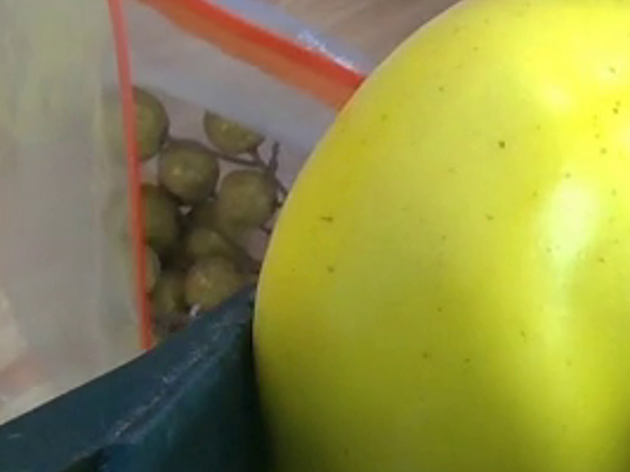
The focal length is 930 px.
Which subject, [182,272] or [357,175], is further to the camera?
[182,272]

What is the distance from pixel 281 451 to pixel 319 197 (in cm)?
3.5

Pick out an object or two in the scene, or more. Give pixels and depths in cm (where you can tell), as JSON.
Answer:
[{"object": "yellow-orange fruit", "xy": [510, 341], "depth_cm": 10.2}, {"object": "zip-top bag", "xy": [62, 199]}]

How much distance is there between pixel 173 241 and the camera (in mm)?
341

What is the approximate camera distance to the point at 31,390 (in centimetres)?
38.6

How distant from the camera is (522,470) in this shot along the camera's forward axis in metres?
0.10

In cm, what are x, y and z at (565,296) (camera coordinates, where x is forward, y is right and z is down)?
(10.1, 2.8, 0.7)

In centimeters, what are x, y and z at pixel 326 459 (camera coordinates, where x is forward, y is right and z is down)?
(11.6, 0.2, 2.7)

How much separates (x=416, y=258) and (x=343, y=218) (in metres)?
0.01

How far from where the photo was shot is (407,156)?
0.11m

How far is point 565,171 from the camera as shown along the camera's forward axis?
0.10 meters

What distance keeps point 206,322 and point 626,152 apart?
0.200 feet

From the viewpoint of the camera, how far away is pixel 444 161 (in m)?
0.10

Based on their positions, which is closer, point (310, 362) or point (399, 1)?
point (310, 362)

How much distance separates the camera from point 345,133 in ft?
0.38

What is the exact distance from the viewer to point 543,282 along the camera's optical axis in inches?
3.96

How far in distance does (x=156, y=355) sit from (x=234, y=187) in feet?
0.69

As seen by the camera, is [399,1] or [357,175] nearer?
[357,175]
